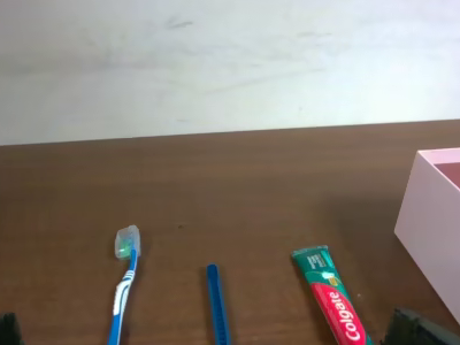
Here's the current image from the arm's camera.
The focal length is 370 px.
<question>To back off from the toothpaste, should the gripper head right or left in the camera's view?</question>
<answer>left</answer>
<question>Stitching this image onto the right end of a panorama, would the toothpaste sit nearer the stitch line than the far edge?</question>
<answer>no</answer>
